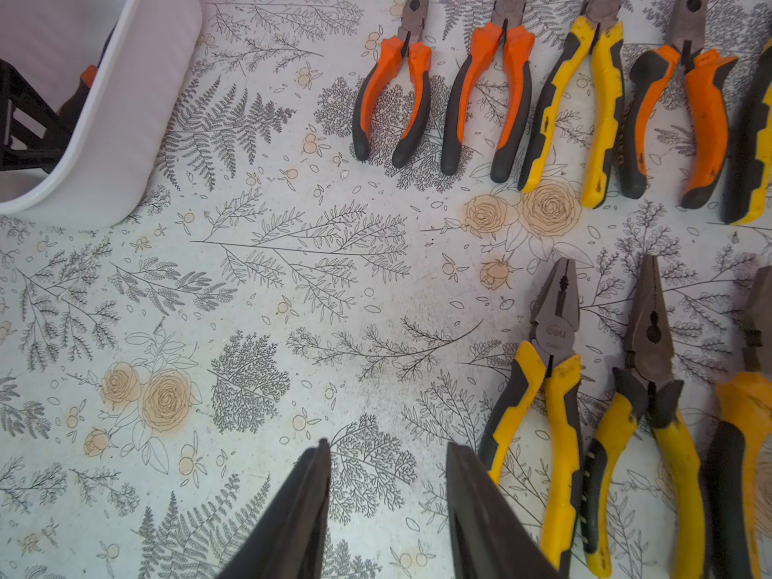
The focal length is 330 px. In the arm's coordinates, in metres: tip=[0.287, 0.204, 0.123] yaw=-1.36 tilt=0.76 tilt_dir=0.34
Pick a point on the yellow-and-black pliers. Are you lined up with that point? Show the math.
Yellow-and-black pliers: at (546, 363)
Going straight down, the gripper lands at: (406, 425)
Offset right in the image ≈ 0.081 m
Offset up in the image ≈ 0.034 m
Image right, in the arm's axes = (cos(yaw), sin(yaw)) = (cos(-1.36), sin(-1.36)) = (0.209, -0.978)
Image up, in the arm's axes = (-sin(yaw), cos(yaw)) = (0.978, 0.209)
Move = offset right · image right + offset up · image up = 0.081 · (0.209, -0.978) + 0.034 · (0.978, 0.209) = (0.050, -0.072) m
New position = tip + move = (0.287, 0.204) + (0.050, -0.072) = (0.337, 0.132) m
Length of the move = √(0.050² + (-0.072)²) = 0.088 m
Lined up (within 0.02 m)? 0.088 ≥ 0.02, so no
